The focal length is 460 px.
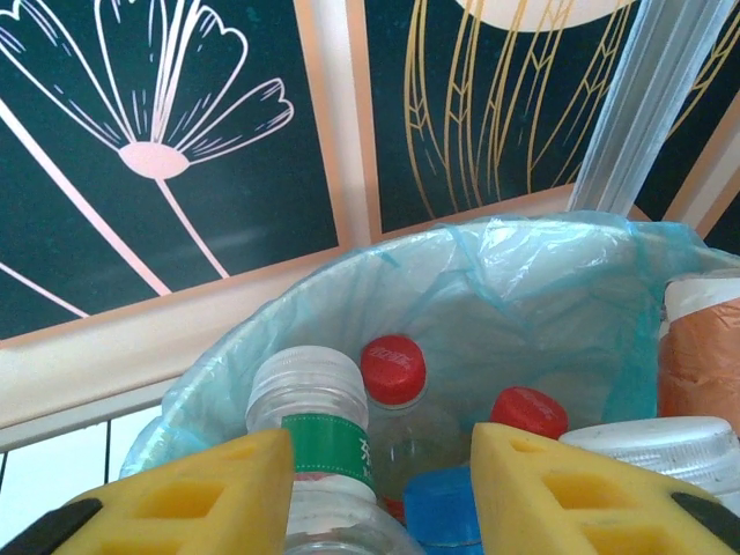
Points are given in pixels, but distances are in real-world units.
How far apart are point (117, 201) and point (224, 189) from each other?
7.6 cm

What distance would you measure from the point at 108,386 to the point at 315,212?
296mm

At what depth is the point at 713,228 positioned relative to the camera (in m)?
0.374

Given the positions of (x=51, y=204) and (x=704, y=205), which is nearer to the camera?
(x=51, y=204)

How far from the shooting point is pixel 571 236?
192 millimetres

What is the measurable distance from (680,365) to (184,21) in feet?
0.960

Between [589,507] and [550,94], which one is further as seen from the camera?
[550,94]

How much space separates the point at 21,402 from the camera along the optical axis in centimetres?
46.1

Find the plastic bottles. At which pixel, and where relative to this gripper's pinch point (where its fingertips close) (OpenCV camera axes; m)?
[393,371], offset (0.009, 0.007, 0.117)

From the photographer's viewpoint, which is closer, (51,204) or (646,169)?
(51,204)

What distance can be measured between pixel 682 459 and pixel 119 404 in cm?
49.6

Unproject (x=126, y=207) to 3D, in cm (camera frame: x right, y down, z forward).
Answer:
(-17.9, -5.5, 33.5)

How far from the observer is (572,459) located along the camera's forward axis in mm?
73

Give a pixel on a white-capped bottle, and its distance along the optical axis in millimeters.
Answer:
(310, 398), 161 millimeters

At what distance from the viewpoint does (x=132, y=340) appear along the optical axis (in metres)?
0.445

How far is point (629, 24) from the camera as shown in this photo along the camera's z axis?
0.344m

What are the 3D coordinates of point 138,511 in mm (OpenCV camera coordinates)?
(-32, 32, 63)

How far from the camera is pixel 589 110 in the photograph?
0.398 meters

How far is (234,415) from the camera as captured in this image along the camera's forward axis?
172mm
